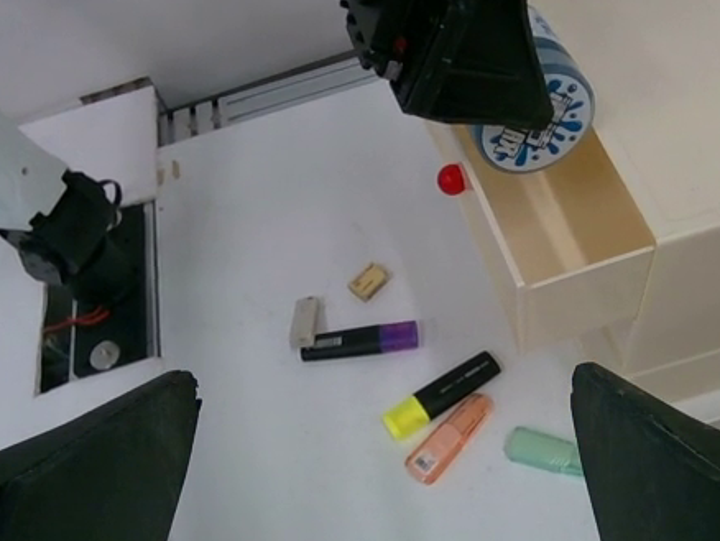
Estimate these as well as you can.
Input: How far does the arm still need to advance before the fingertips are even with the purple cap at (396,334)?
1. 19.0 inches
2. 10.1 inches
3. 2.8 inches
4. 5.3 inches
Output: 2.
